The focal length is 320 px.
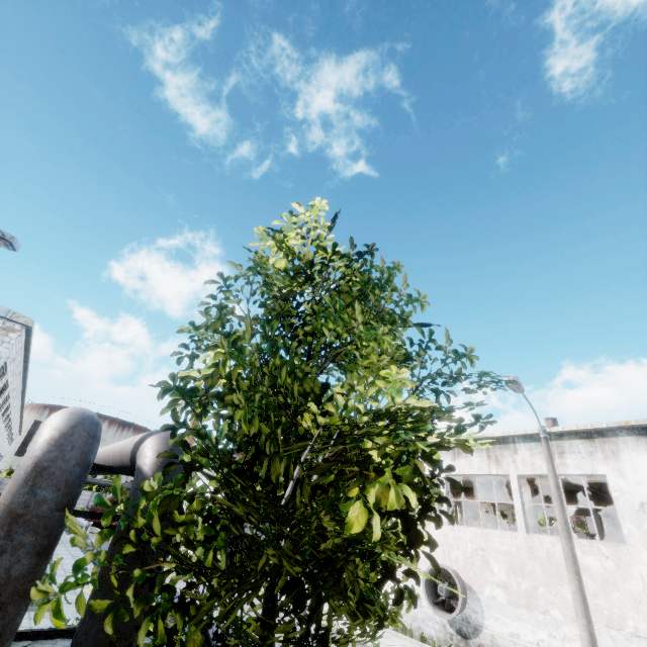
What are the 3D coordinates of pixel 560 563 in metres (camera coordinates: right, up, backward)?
(10.37, -10.51, -14.16)

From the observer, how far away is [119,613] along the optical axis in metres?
1.69

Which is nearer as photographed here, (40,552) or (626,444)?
(40,552)

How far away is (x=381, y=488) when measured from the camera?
2500mm

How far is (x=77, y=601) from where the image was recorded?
159 centimetres

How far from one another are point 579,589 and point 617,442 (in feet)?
23.9

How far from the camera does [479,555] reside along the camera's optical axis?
16531 mm

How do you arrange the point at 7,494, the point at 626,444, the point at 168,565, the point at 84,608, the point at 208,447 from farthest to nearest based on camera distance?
the point at 626,444 > the point at 168,565 > the point at 7,494 > the point at 208,447 > the point at 84,608

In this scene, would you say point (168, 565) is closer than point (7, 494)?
No

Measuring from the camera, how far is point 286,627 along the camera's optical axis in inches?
91.7

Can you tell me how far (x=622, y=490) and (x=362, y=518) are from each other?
59.0 feet

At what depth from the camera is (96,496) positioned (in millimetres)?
1996

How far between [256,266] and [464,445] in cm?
279

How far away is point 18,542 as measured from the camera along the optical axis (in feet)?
8.74

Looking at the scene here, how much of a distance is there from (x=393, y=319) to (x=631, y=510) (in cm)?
1656

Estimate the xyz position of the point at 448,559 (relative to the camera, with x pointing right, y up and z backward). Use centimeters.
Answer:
(677, -1279, -1753)

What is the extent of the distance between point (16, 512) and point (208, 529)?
5.60ft

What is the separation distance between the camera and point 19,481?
2863mm

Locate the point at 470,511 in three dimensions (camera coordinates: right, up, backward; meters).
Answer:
(15.66, -19.96, -34.44)

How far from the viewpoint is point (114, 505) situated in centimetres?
4053

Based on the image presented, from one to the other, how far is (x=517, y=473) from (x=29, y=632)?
19.4 metres

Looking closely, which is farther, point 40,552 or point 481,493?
point 481,493

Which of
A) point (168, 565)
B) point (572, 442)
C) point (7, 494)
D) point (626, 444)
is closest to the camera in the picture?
point (7, 494)
